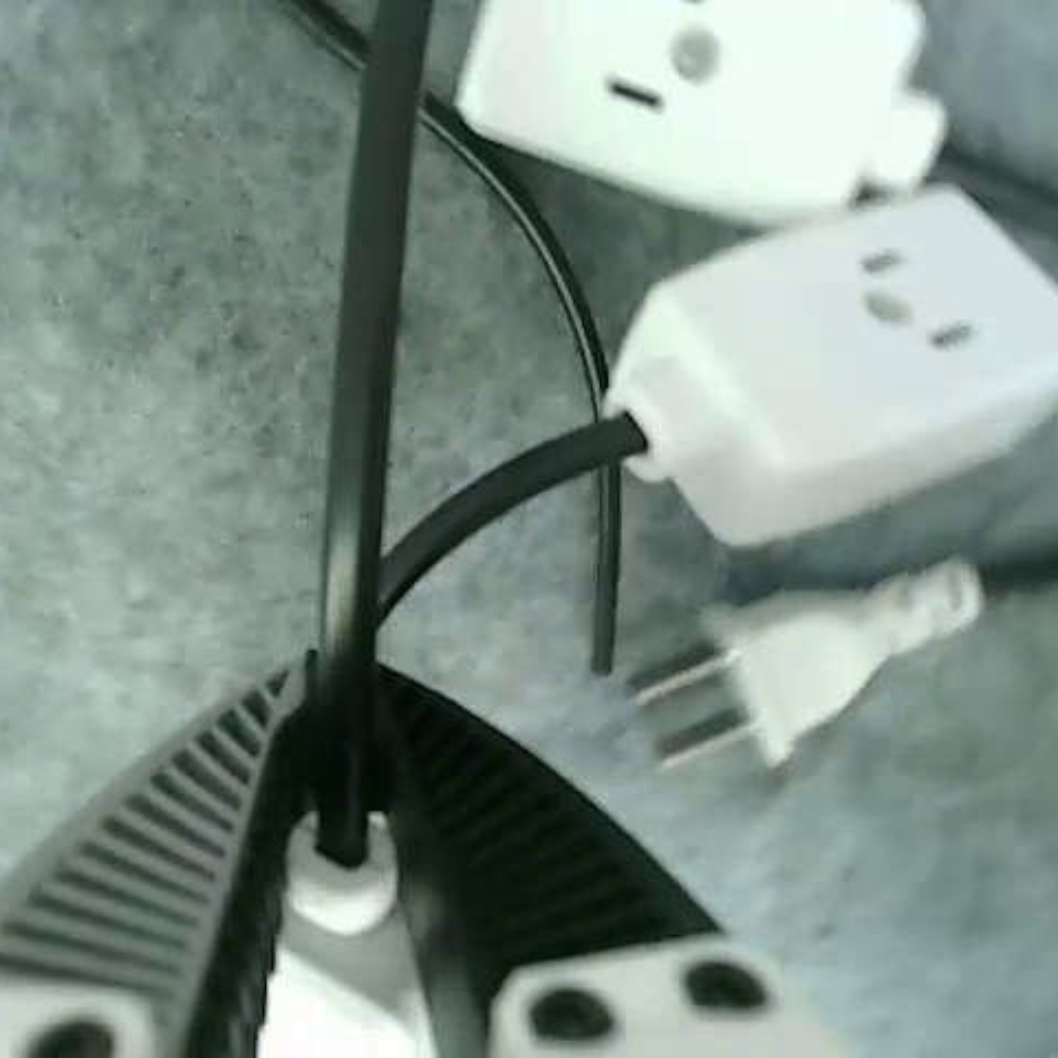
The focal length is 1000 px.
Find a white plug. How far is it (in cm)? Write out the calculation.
Pixel: (752, 111)
Edges: (461, 112), (944, 112)
Size in pixels = 944 - 461 = 483 px
Physical size: about 5.5 cm
Distance from the camera = focal length * physical size / size in pixels = 1000 * 5.5 / 483 = 11.4 cm
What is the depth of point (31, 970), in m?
0.077
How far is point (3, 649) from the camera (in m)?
0.167
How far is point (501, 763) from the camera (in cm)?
10.3
